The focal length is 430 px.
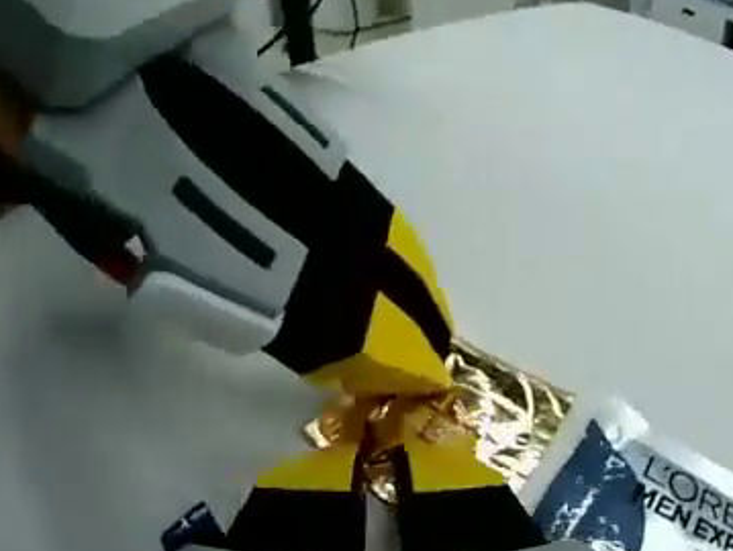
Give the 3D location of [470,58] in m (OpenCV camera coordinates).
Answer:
(0.106, -0.223, 0.396)

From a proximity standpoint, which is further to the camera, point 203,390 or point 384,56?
point 384,56

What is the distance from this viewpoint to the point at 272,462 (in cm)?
12.8

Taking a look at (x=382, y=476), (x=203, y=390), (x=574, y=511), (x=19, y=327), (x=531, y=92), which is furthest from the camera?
(x=531, y=92)

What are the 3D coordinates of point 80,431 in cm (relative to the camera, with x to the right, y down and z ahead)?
(-11.2, 6.2, 13.5)

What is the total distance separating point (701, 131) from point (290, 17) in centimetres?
46.1

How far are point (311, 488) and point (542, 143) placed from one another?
25.2 centimetres

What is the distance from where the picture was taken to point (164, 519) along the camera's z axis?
112mm

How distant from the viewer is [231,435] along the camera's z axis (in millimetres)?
135

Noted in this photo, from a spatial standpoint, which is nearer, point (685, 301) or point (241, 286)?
point (241, 286)

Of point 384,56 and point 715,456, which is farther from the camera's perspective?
point 384,56

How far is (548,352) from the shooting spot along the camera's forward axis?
0.485 feet

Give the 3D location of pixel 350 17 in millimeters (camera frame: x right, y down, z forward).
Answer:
(-145, -2047, 3000)

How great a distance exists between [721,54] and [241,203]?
881 mm

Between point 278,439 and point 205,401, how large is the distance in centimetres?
3.3

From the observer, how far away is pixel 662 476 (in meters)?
0.102

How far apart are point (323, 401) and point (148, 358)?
77 mm

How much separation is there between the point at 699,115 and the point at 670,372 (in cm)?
31.8

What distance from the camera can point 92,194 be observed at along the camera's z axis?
69 millimetres

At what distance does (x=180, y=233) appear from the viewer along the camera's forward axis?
80mm

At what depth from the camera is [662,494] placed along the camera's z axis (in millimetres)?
98

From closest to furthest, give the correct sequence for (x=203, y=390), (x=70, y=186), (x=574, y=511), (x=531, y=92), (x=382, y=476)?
(x=70, y=186) → (x=574, y=511) → (x=382, y=476) → (x=203, y=390) → (x=531, y=92)

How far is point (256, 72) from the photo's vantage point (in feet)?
0.372
